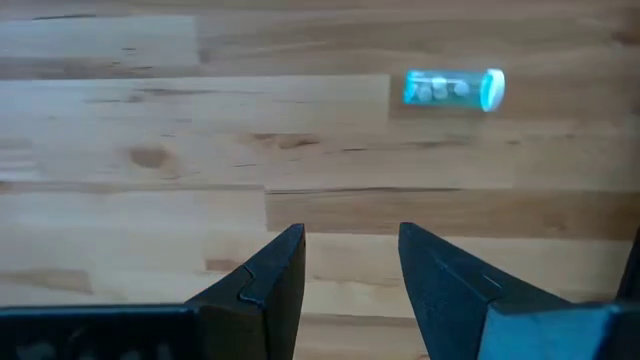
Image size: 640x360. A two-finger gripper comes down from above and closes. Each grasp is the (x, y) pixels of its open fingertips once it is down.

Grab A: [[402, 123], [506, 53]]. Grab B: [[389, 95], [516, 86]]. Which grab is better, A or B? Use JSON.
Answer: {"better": "B", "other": "slips"}

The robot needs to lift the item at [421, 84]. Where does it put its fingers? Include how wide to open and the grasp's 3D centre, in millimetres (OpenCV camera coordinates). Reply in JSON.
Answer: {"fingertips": [[393, 91], [513, 85]], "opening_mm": 84, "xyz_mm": [91, -66, 234]}

